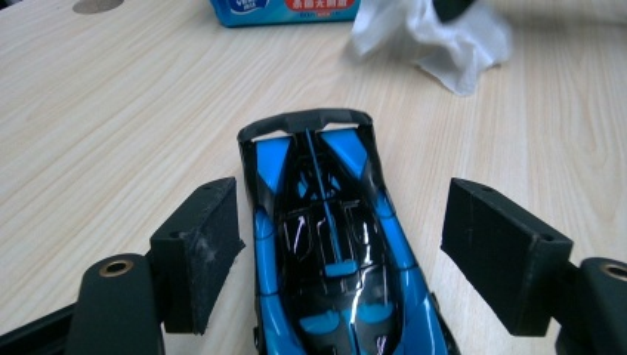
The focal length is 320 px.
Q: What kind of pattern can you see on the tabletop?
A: The tabletop has a pale wood-grain pattern with fine streaks.
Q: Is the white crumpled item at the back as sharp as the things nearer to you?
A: No, the white crumpled item at the back looks somewhat blurry.
Q: Which has more distance from the camera: the car at <326, 252> or the point at <516, 88>?
A: the point at <516, 88>
Q: How far apart are the point at <516, 88> and the car at <326, 252> in real space, point to point?
A: 205 mm
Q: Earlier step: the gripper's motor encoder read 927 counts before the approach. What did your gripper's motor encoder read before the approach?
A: 927 counts
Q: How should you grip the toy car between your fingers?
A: Gently, by its two sides
